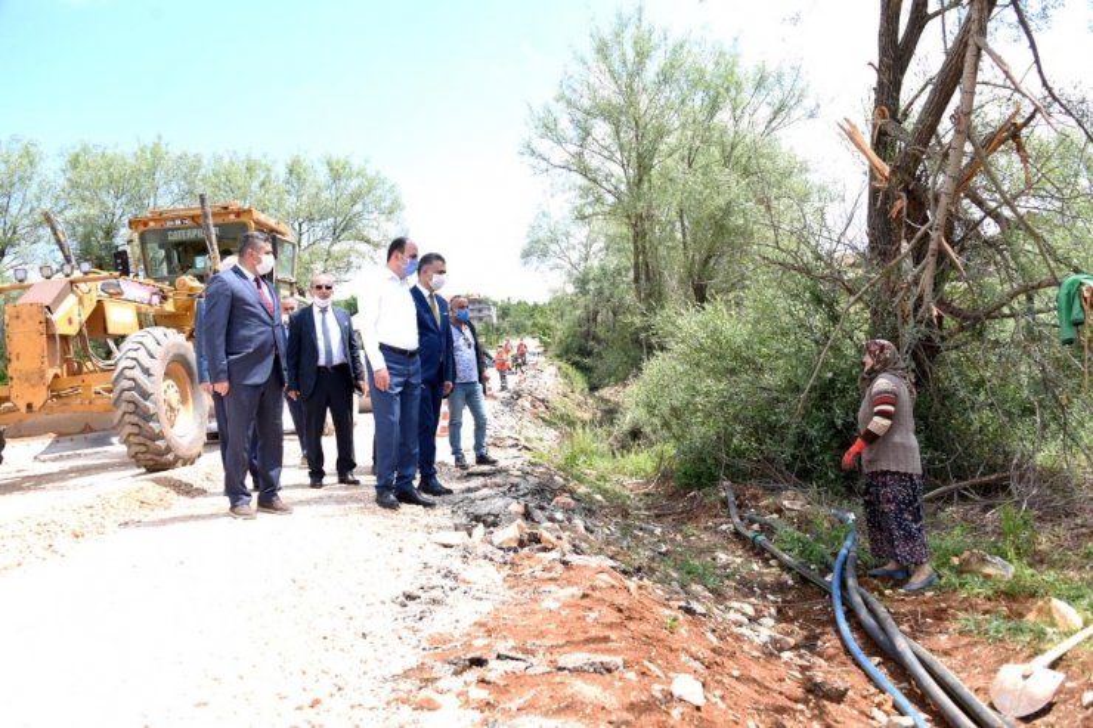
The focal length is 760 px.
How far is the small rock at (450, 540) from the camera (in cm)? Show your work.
Edge pixels: (430, 540), (470, 538)
True span ≈ 25.3 cm
Span in pixels = √((470 − 430)² + (540 − 538)²) = 40 px
Depth = focal length × true span ÷ span in pixels = 760 × 25.3 ÷ 40 = 480.7 cm
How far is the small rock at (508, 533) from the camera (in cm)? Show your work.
Edge pixels: (490, 544), (527, 529)
True span ≈ 25.6 cm
Span in pixels = √((527 − 490)² + (544 − 529)²) = 40 px
Depth = focal length × true span ÷ span in pixels = 760 × 25.6 ÷ 40 = 486.4 cm
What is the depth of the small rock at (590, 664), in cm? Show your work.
Edge pixels: (555, 661), (624, 665)
True span ≈ 27.2 cm
Span in pixels = √((624 − 555)² + (665 − 661)²) = 69 px
Depth = focal length × true span ÷ span in pixels = 760 × 27.2 ÷ 69 = 299.6 cm
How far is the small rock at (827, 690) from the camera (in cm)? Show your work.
Edge pixels: (805, 682), (847, 695)
True span ≈ 21.7 cm
Span in pixels = √((847 − 805)² + (695 − 682)²) = 44 px
Depth = focal length × true span ÷ span in pixels = 760 × 21.7 ÷ 44 = 374.8 cm
